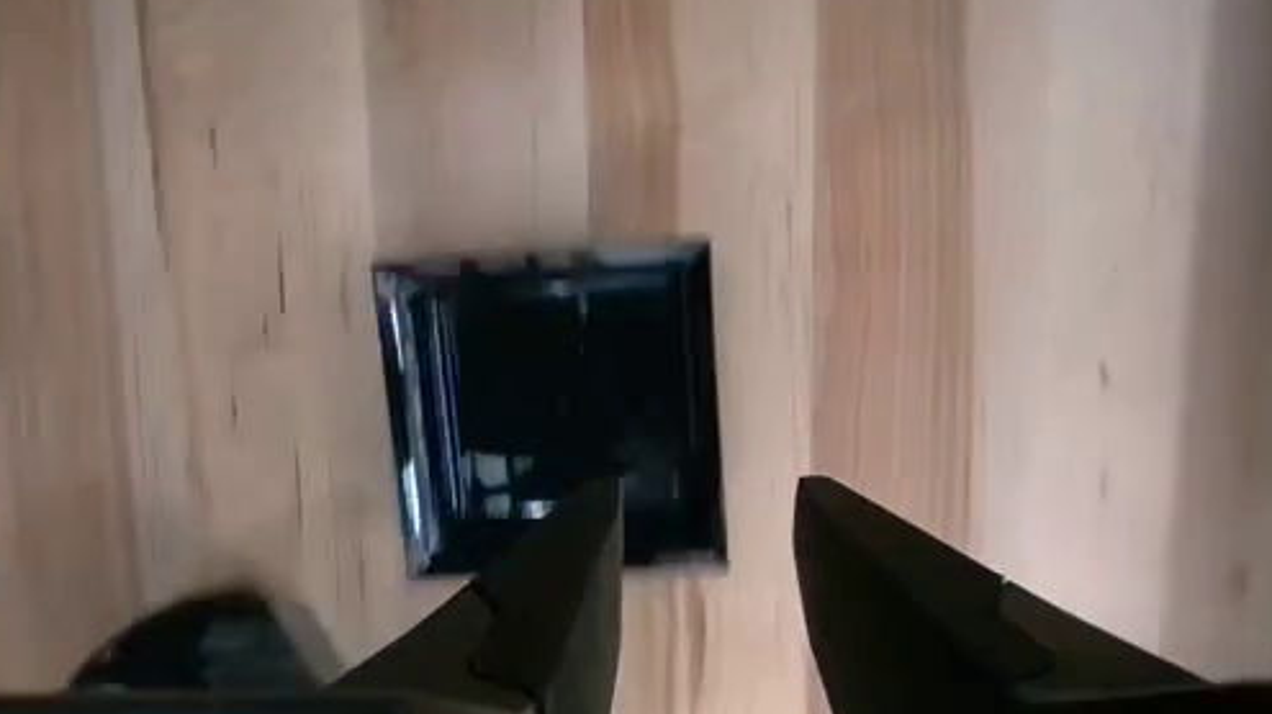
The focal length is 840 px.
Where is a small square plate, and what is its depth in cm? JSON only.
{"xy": [553, 404], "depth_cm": 17.1}
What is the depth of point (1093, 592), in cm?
17.3
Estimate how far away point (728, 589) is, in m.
0.177
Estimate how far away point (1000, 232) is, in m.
0.164
